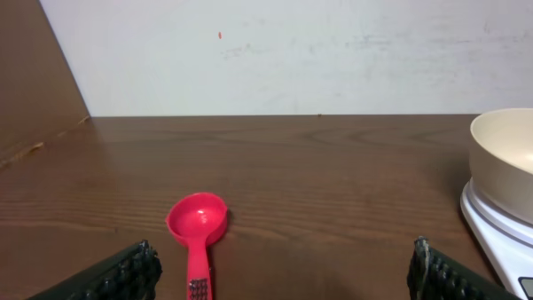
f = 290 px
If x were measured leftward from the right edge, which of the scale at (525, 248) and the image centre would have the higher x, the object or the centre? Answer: The centre.
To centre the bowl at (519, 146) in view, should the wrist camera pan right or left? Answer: Right.
